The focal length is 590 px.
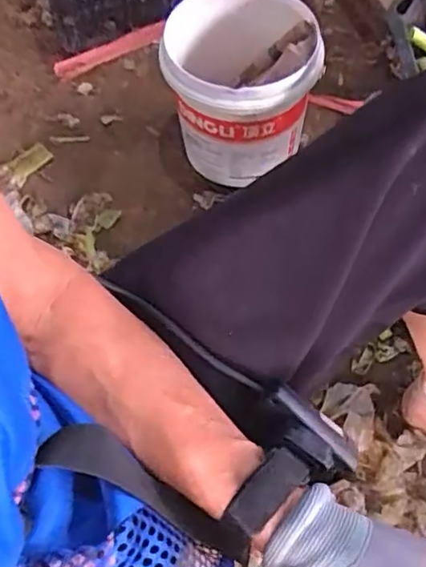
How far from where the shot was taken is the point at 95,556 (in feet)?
0.88

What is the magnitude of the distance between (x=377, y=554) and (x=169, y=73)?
0.63m

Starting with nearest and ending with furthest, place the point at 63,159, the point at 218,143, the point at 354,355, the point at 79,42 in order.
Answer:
the point at 354,355, the point at 218,143, the point at 63,159, the point at 79,42

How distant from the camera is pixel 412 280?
334mm

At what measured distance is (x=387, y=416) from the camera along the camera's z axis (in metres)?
0.67

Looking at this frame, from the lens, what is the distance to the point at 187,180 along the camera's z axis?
0.88m

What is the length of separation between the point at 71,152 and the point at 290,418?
0.68m

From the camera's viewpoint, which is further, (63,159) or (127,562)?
(63,159)

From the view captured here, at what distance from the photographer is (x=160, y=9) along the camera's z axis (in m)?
1.04

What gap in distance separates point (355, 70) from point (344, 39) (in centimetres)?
5.4

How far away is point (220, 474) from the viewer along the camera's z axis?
1.030 ft

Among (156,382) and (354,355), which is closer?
(156,382)

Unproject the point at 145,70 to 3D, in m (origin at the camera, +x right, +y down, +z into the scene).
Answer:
(-0.106, -0.339, 1.000)

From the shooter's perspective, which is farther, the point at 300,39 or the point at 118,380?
the point at 300,39

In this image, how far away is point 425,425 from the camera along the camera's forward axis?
62.6cm

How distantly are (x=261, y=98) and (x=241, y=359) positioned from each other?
44.2 centimetres

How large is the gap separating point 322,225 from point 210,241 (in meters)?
0.07

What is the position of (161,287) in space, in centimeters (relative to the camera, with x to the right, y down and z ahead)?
(-3.1, 0.4, 37.3)

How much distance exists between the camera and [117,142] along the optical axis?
920 mm

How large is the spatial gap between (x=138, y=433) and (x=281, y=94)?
0.50 m

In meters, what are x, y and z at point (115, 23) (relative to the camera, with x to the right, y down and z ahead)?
(-0.152, -0.410, 0.999)

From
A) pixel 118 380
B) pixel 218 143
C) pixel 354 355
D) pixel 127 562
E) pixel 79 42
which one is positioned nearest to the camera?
pixel 127 562

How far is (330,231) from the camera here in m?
0.33
